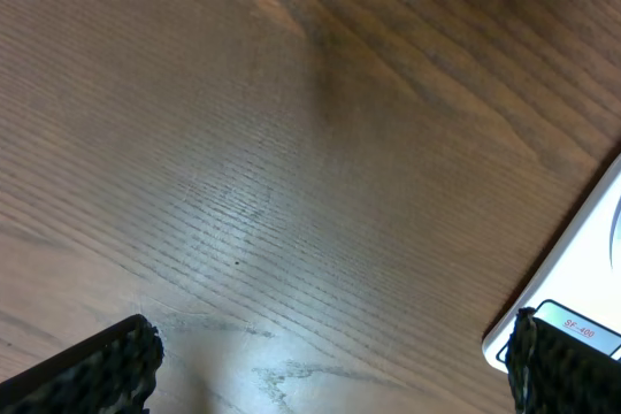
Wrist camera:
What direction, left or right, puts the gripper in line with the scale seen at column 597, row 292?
right
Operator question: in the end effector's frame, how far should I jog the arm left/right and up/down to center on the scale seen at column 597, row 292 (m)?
0.163 to the right, then 0.076 down
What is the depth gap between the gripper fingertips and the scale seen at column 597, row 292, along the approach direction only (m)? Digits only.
0.113
